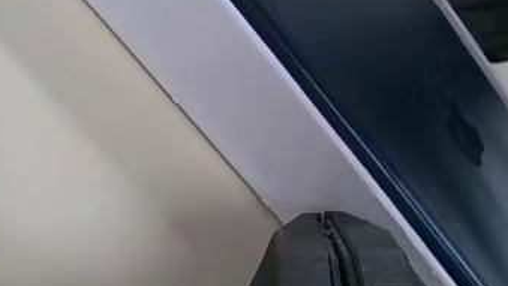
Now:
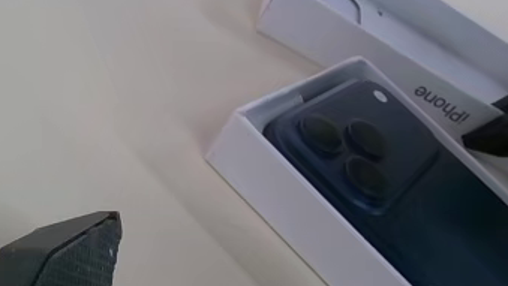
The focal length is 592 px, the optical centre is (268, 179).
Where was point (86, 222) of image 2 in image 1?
on the gripper
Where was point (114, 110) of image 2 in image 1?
out of view
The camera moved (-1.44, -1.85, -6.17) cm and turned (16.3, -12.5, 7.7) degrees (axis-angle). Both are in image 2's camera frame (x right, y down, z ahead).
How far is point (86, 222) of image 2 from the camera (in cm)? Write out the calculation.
Same point in image 1: it moves with the camera, so can't triangulate
Depth by eye: about 9.4 cm
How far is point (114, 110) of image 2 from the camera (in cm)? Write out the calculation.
Same point in image 1: out of view, so can't triangulate
Depth by eye: about 17.7 cm
